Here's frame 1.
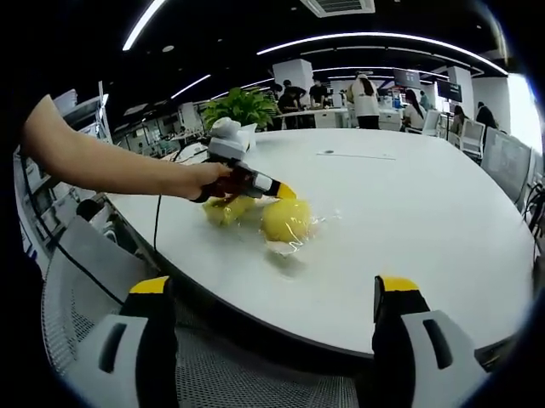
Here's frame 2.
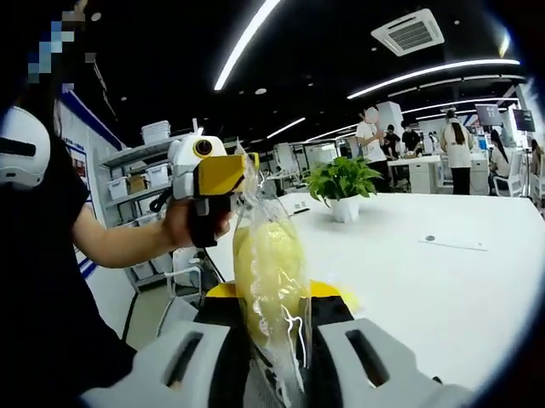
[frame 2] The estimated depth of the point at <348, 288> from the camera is 40 centimetres.
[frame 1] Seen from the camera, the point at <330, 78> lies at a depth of 518 centimetres.
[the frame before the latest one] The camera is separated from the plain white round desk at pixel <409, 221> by 25 centimetres.
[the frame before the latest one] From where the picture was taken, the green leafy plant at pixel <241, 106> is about 74 centimetres away.
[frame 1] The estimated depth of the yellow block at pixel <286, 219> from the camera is 27 centimetres.
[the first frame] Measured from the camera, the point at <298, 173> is 50 centimetres away.
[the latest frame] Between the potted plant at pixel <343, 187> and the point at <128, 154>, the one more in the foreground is the potted plant at pixel <343, 187>.
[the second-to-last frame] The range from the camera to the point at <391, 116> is 230 centimetres.
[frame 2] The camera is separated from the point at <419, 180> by 231 centimetres.
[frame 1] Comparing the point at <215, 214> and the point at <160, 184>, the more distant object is the point at <215, 214>.
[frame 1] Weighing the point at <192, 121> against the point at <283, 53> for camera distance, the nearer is the point at <283, 53>.
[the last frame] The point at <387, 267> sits 41 centimetres from the camera.
